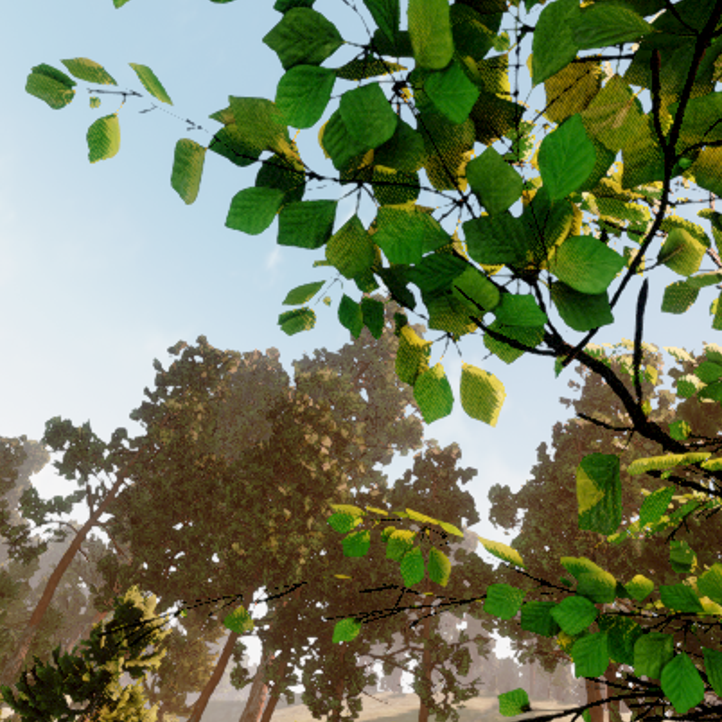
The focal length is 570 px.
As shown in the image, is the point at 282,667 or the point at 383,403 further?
the point at 383,403

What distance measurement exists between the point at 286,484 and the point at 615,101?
115ft

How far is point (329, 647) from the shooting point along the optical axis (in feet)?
114

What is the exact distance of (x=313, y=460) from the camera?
39369 millimetres

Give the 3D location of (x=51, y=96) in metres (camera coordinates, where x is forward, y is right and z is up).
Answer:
(2.39, -1.31, 1.10)

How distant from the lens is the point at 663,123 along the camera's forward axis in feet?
7.78

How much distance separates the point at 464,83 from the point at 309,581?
3518cm

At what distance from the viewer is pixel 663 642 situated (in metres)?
2.81

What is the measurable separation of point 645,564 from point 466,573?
950cm

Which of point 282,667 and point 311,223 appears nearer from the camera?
point 311,223

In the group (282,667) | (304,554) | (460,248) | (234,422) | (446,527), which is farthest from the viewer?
(234,422)

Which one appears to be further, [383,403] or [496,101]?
[383,403]

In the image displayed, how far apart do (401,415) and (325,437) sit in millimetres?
31856

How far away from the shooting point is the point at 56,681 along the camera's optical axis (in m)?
13.1

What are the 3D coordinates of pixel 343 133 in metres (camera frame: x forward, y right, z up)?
(2.04, -0.07, 0.77)

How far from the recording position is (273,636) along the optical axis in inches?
1306

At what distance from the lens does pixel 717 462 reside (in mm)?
2238

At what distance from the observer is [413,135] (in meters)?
1.94

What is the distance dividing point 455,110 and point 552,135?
298mm

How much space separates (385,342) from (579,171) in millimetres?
69531

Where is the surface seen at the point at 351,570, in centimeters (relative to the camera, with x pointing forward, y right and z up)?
(3560, -72, -1338)

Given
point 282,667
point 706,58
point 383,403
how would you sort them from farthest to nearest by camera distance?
point 383,403
point 282,667
point 706,58

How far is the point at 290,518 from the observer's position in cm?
3461
